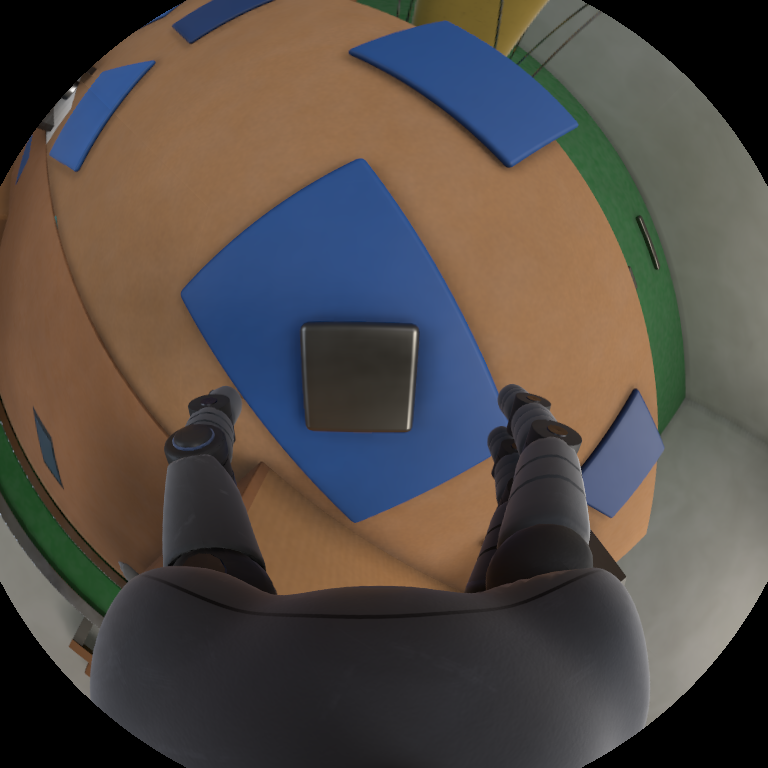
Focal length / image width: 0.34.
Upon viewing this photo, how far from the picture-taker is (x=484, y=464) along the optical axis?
258 millimetres

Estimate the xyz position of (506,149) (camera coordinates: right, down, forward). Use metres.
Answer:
(0.111, -0.212, 0.148)

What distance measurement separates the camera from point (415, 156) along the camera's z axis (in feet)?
0.53

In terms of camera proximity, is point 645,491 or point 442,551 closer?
point 442,551

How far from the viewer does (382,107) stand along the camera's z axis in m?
0.14

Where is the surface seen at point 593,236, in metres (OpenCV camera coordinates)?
(0.225, -0.159, 0.183)

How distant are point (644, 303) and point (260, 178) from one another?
186.3 cm

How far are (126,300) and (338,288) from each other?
254 mm

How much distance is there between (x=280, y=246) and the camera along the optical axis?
170 millimetres

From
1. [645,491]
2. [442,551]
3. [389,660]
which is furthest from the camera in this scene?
[645,491]

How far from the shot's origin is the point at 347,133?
5.90 inches

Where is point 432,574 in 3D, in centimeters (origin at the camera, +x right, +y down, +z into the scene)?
(7.6, 29.7, 32.5)

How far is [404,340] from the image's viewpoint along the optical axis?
0.18 metres

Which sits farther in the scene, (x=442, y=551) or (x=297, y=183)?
(x=442, y=551)

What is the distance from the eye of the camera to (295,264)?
0.18m

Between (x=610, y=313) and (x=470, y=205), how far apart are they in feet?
0.66

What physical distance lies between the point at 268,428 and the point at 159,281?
191 mm

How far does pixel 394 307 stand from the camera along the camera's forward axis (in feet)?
0.63

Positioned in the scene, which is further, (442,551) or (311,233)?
(442,551)

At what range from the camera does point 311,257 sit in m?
0.17

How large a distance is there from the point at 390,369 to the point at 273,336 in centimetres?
9.7

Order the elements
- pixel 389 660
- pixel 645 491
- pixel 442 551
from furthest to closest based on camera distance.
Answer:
pixel 645 491
pixel 442 551
pixel 389 660

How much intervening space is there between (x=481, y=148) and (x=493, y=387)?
0.23 m
